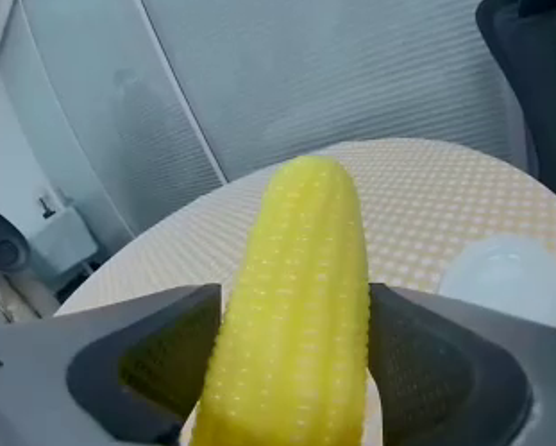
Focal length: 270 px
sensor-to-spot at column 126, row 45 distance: 35.6 inches
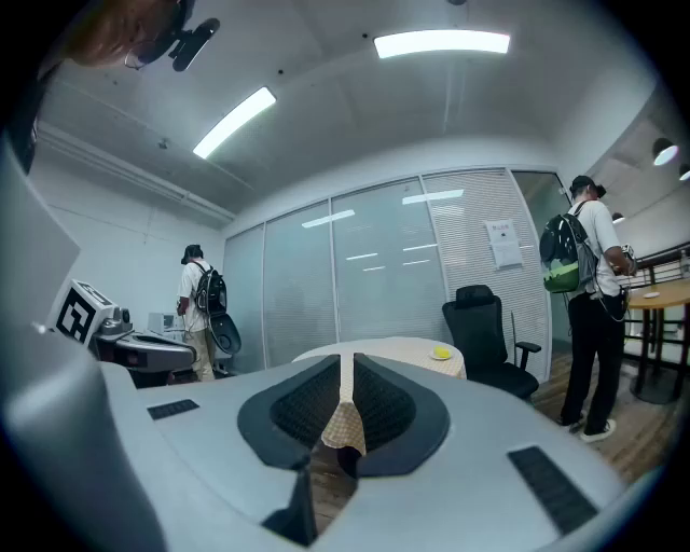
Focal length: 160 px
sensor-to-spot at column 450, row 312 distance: 46.6 inches
